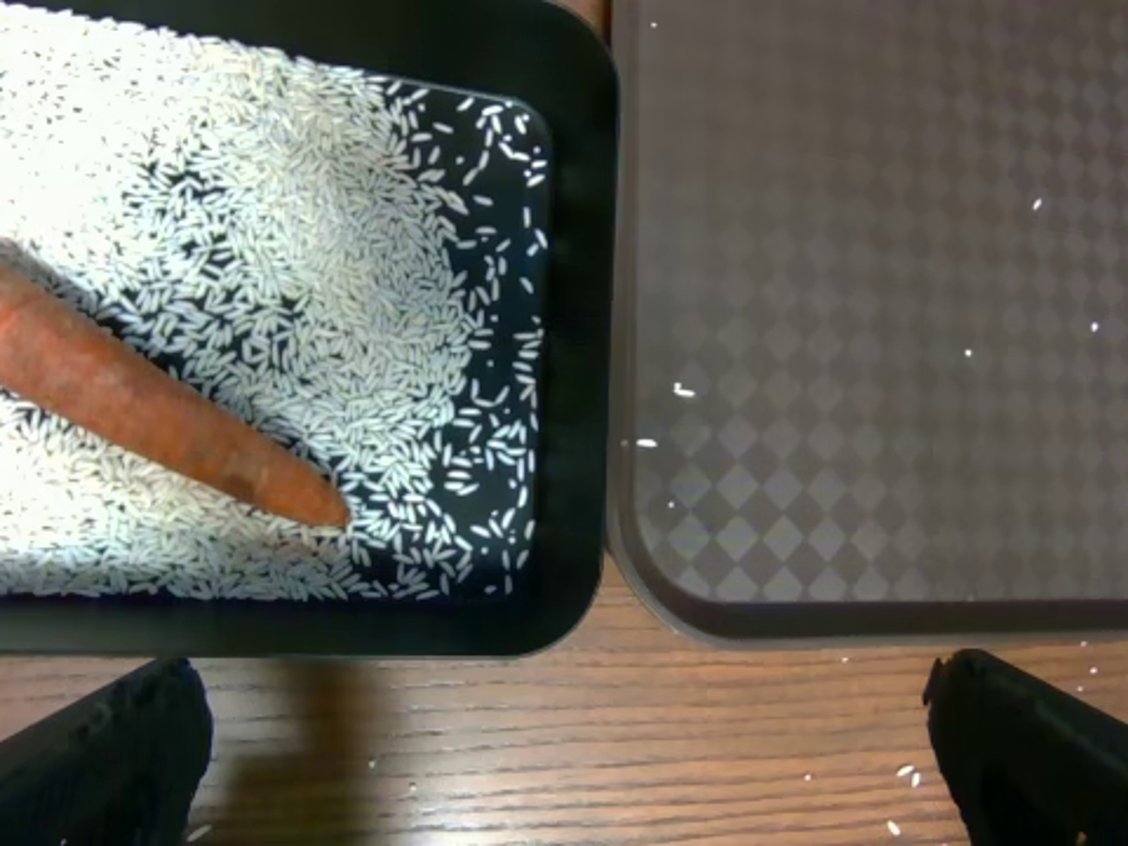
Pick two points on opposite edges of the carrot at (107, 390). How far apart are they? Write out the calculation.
Actual span ~ 2.3 cm
Edges: (85, 429), (131, 350)
Span in the image = sqrt((131 - 85)**2 + (429 - 350)**2) = 91 px
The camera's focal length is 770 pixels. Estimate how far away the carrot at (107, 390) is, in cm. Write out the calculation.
Depth = focal length * actual span / span in the image = 770 * 2.3 / 91 = 19.5 cm
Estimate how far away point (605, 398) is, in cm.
21.7
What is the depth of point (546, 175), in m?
0.256
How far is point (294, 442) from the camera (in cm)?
22.4
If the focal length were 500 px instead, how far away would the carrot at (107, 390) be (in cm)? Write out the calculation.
Depth = focal length * actual span / span in the image = 500 * 2.3 / 91 = 12.6 cm
